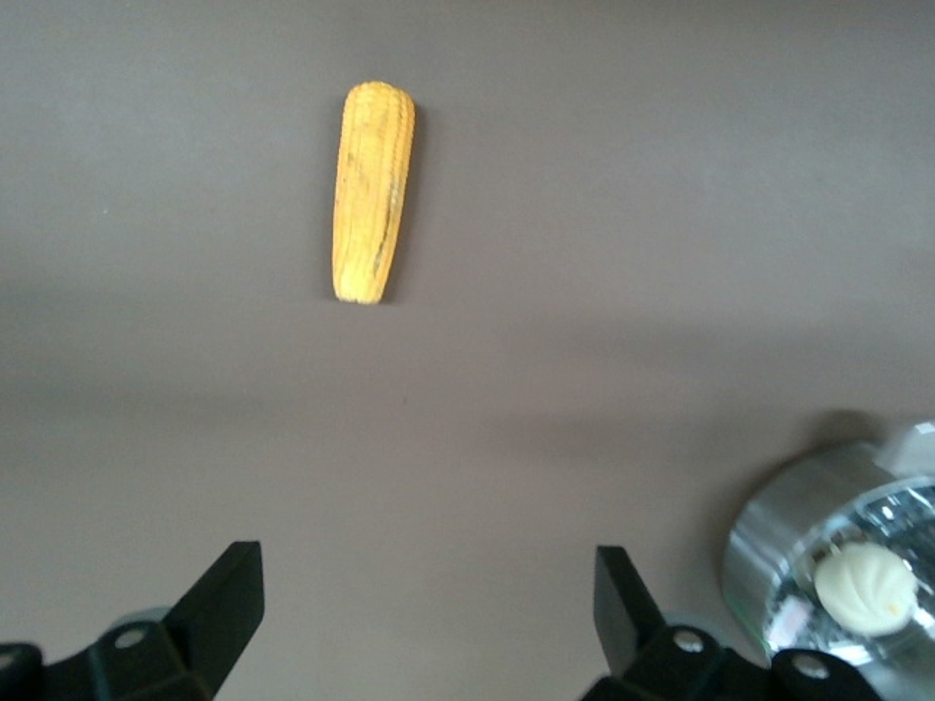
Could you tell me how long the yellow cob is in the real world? around 0.151 metres
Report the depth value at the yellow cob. around 0.384 metres
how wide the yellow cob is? around 0.047 metres
